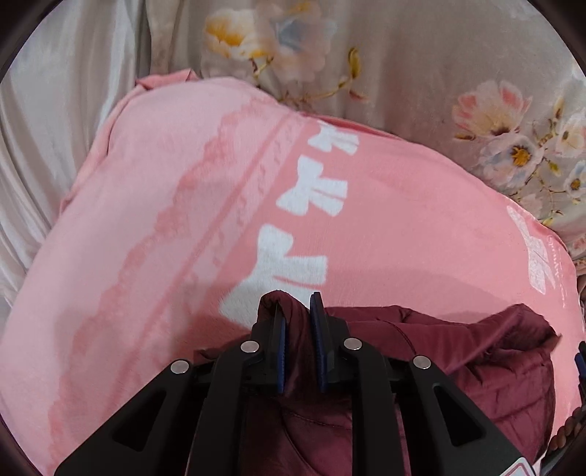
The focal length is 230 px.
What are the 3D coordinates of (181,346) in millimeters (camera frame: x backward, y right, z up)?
(-171, -101, -89)

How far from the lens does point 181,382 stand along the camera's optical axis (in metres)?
0.057

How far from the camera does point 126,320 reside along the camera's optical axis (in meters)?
0.172

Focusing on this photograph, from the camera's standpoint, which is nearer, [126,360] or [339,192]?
[126,360]

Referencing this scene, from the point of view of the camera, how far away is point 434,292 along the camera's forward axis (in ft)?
0.824

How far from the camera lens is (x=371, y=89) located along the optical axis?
13.80 inches

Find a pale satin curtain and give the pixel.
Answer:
(54, 128)

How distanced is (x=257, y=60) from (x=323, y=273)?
44.2 cm

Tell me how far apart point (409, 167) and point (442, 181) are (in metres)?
0.080

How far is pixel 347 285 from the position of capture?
0.786 feet

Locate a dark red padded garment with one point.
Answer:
[475,352]

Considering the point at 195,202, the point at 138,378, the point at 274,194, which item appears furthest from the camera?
the point at 274,194

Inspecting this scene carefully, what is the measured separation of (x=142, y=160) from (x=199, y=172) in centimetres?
9.7

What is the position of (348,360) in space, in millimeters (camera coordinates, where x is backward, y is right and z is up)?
(-72, 19, -41)

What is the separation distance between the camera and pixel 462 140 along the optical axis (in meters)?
0.365

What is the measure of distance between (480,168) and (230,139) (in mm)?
588

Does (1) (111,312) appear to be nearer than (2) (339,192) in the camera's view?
Yes

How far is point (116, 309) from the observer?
0.173 metres

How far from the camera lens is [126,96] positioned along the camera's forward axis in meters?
0.283
